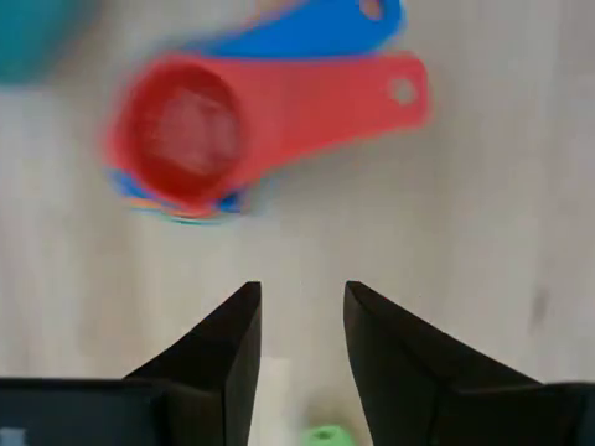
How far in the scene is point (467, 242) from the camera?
232mm

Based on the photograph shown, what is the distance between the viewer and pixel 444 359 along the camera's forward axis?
6.6 cm

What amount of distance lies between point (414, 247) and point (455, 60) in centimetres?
10.2

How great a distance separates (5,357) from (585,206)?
39.3cm

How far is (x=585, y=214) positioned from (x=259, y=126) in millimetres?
180

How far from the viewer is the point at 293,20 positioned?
16.5cm

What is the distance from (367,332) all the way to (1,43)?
0.286m

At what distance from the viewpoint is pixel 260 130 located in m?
0.168

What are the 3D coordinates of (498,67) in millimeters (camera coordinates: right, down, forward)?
(103, -80, 215)

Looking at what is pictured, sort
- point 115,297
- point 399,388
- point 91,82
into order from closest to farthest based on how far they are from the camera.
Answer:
point 399,388
point 91,82
point 115,297

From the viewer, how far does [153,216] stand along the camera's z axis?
9.83 inches

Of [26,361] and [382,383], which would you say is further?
[26,361]

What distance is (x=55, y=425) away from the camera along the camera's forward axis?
0.034m

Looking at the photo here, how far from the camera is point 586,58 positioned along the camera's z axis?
0.690 ft

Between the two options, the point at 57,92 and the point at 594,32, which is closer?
the point at 594,32

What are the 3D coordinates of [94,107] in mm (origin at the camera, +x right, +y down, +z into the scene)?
(-127, -72, 241)

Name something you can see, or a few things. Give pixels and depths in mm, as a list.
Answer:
- red cup (192, 129): 188 mm

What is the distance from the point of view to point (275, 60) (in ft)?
0.545
